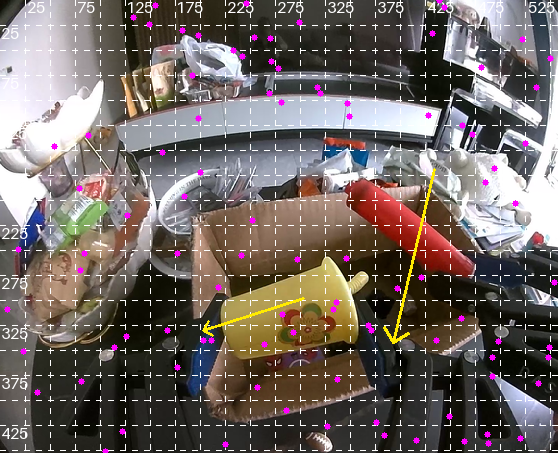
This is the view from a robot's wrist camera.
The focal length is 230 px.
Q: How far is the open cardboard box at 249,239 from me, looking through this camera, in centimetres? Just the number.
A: 20.1
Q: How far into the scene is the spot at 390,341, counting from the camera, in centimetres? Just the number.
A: 7.3
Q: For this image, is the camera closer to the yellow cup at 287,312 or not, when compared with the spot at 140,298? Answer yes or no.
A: Yes.
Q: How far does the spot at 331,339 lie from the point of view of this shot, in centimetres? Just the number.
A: 8.7
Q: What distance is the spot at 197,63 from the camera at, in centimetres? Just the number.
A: 97.2
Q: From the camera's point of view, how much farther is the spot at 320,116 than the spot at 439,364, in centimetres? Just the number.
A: 109.1
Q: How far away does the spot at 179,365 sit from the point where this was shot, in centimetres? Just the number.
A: 6.5
